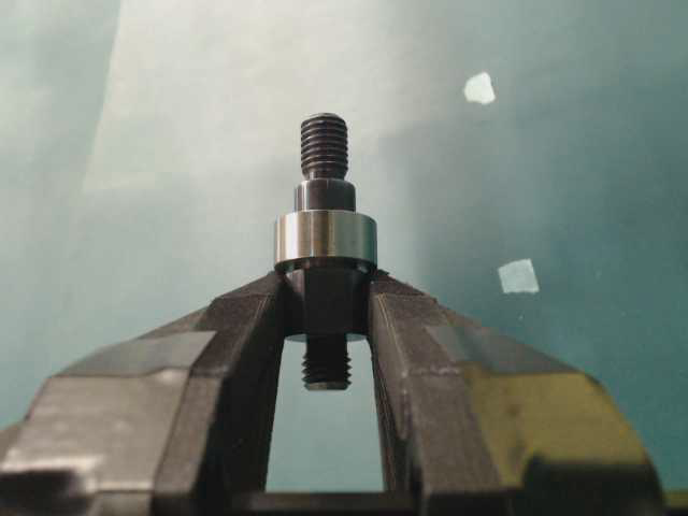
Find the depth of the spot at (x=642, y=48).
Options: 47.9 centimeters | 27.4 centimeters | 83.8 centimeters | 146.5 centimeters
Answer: 27.4 centimeters
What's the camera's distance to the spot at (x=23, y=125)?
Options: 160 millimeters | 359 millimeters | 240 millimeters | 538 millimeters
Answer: 359 millimeters
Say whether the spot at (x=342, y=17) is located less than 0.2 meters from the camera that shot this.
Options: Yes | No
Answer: No
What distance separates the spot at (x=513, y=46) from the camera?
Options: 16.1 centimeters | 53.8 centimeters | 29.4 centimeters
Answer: 29.4 centimeters
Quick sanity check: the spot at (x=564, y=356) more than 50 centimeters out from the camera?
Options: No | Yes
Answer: No
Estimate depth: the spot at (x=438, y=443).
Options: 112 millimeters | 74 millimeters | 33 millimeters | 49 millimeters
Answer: 74 millimeters
